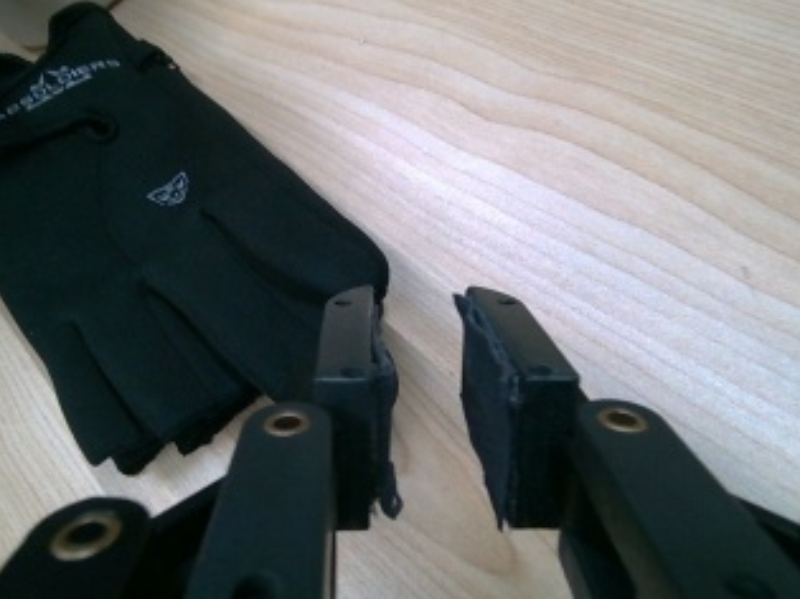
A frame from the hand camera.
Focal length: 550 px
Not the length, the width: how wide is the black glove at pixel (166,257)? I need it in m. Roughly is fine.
I'd estimate 0.10 metres.
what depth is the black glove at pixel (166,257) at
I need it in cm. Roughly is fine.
Maybe 18 centimetres.
